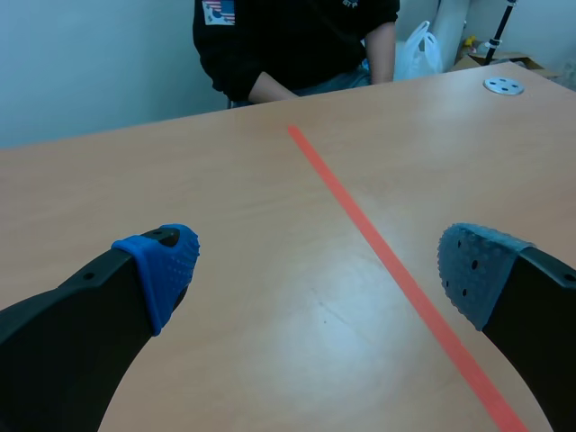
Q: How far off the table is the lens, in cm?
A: 31.6
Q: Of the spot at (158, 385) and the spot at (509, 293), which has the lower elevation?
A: spot at (158, 385)
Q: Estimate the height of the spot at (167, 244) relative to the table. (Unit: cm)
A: 23.8
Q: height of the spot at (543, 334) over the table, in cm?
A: 24.1
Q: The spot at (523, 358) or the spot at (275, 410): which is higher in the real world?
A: spot at (523, 358)
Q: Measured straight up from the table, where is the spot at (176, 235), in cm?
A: 23.6
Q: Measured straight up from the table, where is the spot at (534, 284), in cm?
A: 24.9
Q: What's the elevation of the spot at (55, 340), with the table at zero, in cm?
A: 25.2
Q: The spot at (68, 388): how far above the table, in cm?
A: 24.2
